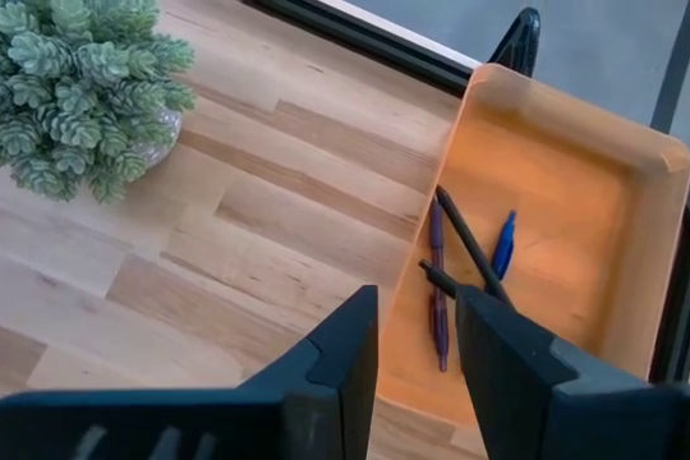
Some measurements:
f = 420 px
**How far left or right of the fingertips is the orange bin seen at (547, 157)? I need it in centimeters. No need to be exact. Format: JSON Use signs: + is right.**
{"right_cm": 14}

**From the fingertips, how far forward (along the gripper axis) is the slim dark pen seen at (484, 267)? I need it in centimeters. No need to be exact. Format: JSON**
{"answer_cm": 21}

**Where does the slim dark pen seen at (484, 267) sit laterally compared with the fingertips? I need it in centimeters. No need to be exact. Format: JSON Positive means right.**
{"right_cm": 7}

